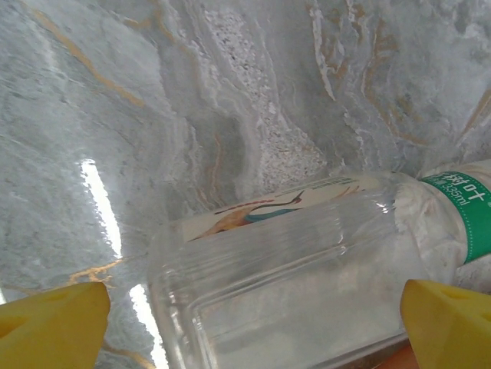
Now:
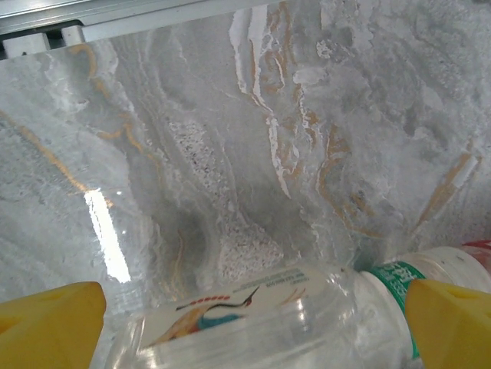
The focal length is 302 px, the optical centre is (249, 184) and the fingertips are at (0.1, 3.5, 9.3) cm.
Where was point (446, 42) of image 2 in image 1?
out of view
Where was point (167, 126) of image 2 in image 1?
[202, 15]
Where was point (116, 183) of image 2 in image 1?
[146, 80]
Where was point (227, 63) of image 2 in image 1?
out of view
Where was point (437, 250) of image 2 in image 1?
[488, 161]
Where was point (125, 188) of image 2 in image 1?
[156, 86]
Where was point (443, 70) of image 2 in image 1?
out of view
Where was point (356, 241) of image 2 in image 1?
[401, 148]
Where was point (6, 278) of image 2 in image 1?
[28, 187]
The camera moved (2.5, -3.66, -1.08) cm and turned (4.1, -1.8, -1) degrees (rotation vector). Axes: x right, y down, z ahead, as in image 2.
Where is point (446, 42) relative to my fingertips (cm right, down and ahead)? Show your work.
Match in image 1: out of view, so can't triangulate
Depth by eye ~ 15.9 cm
Right of the camera ~ 10.6 cm
Down from the camera ~ -7.6 cm
Offset = (right, down, depth) - fingertips = (10.6, -7.6, 15.9) - (0.1, 3.5, 9.3) = (10.5, -11.1, 6.6) cm
Between the fingers? no
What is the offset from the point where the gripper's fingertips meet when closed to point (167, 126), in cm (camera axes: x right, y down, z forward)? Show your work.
Match in image 1: (202, 15)
Lens distortion: small
With the camera's turn undone = (202, 15) rotated by (-4.1, 1.8, 1) degrees = (216, 42)
Parallax in y = 42 - 126 = -84 px
Pixels from centre = 42 - 184 = -142 px
Depth = (focal length * move down - pixels from centre * move ahead) / parallax = (302 * (-3.66) - (-142) * (-1.08)) / (-84) = (-1105.32 - 153.36) / (-84) = -1258.68 / (-84) = 15.0 cm
Right of the camera = (x - centre x) * depth / focal length = (167 - 249) * 15.0 / 302 = -4.1 cm
Down from the camera = (y - centre y) * depth / focal length = (126 - 184) * 15.0 / 302 = -2.9 cm
Offset = (right, down, depth) - fingertips = (-4.1, -2.9, 15.0) - (0.1, 3.5, 9.3) = (-4.2, -6.4, 5.7) cm
Between the fingers? no
